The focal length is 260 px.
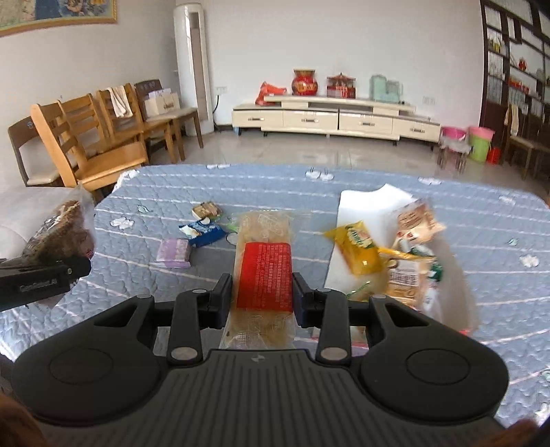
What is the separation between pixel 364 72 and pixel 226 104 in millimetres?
1550

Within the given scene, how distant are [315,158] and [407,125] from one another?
1.06 meters

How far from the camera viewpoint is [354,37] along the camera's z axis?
1874 mm

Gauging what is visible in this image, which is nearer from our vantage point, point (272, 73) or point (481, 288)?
point (481, 288)

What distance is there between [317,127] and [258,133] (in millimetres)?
686

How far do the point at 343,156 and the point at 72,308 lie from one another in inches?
84.37

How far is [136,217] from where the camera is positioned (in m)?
0.45

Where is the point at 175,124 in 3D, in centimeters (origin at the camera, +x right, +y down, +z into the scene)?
(-81.0, -89.7, 202.0)

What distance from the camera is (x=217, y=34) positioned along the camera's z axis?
2.14 m

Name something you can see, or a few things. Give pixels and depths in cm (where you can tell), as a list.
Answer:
- brown packet (206, 210): 44.4 cm
- blue packet (203, 232): 38.4 cm
- yellow packet (358, 248)
- white tray (364, 203)
- red label (265, 272)
- purple packet (174, 253): 34.6 cm

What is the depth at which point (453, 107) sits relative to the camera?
1924 mm

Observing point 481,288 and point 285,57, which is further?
point 285,57

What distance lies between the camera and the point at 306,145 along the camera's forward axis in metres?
2.33

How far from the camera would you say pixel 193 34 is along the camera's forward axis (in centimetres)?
199.7

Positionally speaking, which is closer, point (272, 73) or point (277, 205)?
point (277, 205)

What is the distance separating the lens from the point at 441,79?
1.81m

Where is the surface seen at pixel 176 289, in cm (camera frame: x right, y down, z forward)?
(-11.5, 7.7, 30.5)

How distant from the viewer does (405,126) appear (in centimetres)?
211.7
